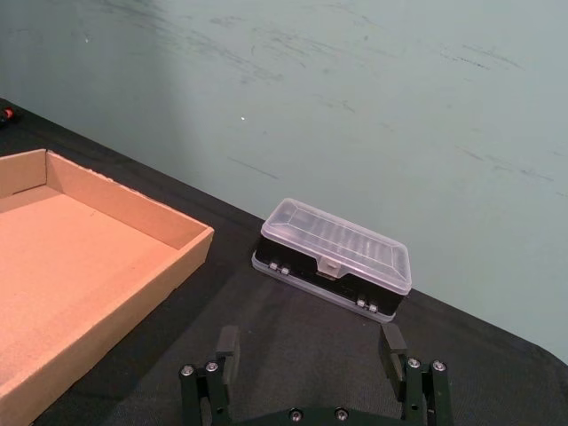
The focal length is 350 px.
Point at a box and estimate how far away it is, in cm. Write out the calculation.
Location: (311, 248)
Edge pixels: (262, 228), (408, 290)
Size in pixels = sqrt((408 - 262)^2 + (290 - 228)^2) = 159 px
True size ≈ 14.9 cm
Depth = focal length * true size / size in pixels = 350 * 14.9 / 159 = 32.8 cm
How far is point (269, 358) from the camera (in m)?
0.266
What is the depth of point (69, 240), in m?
0.305
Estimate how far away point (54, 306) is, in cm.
24.3
